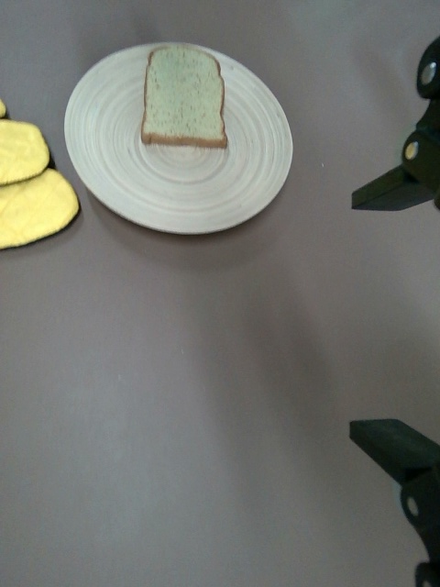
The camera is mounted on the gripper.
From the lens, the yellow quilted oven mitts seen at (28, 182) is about 42.8cm away.
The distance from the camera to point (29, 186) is 42.7cm.
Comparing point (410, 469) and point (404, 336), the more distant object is point (404, 336).
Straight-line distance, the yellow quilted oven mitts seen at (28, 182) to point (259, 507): 46.1cm.
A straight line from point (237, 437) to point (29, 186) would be 38.4cm long.
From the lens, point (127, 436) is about 37.9cm away.
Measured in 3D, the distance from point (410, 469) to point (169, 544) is 33.6cm.
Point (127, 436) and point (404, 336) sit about 36.7cm from each other.
